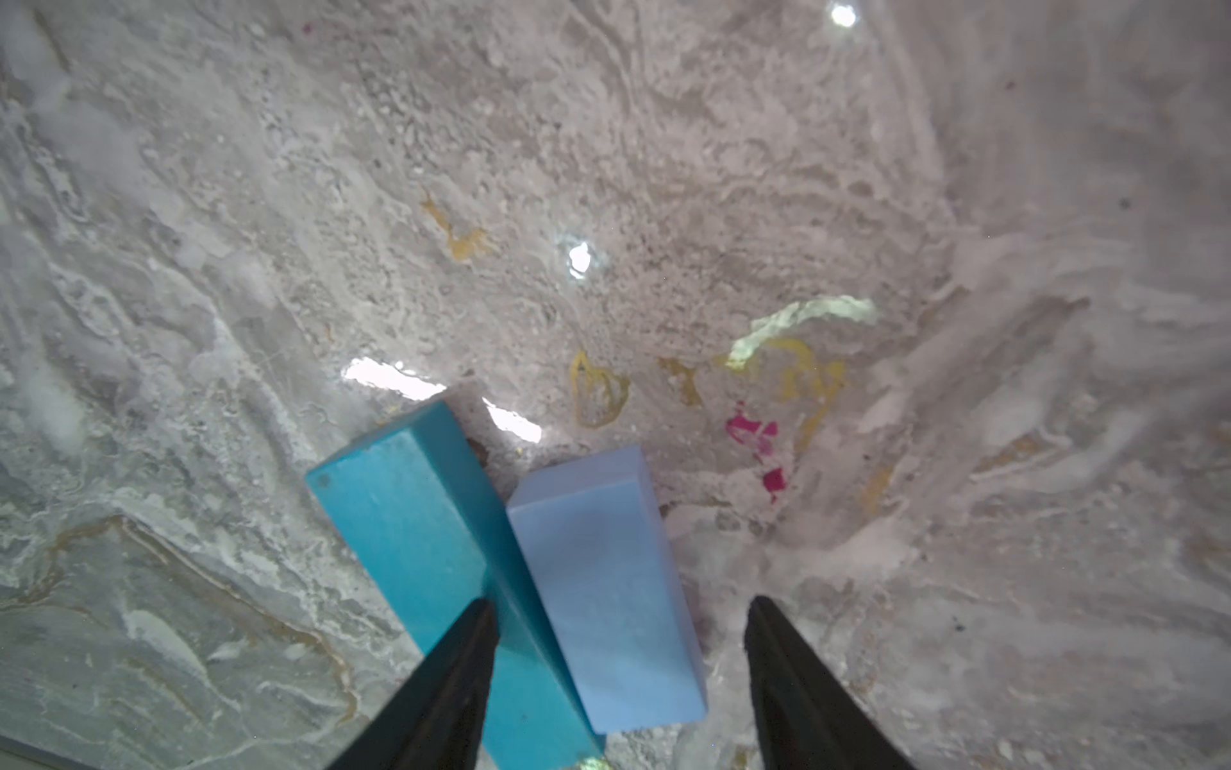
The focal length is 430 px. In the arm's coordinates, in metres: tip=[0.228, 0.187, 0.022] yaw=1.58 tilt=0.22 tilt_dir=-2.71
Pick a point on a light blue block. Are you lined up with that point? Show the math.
Light blue block: at (583, 509)
Where the gripper would land: (618, 624)
Offset right in the image ≈ -0.007 m
Offset up in the image ≈ 0.026 m
Image right, in the arm's axes = (cos(yaw), sin(yaw)) = (cos(1.58), sin(1.58)) = (-0.009, 1.000)
Image up, in the arm's axes = (-sin(yaw), cos(yaw)) = (-1.000, -0.009)
Move = offset right × image right + offset up × image up = -0.007 × (-0.009, 1.000) + 0.026 × (-1.000, -0.009) = (-0.026, -0.007) m
New position = tip + move = (0.228, 0.187) + (-0.026, -0.007) = (0.202, 0.180) m
Length of the move = √((-0.026)² + (-0.007)²) = 0.027 m
Lined up (within 0.02 m)? 0.027 ≥ 0.02, so no
